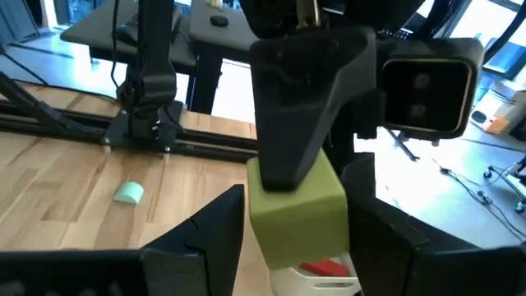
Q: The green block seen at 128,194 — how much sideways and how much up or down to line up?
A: Correction is 238 millimeters to the left and 165 millimeters down.
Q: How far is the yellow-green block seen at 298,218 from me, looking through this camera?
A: Its depth is about 87 millimeters.
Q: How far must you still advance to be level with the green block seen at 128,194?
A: 280 millimeters more.
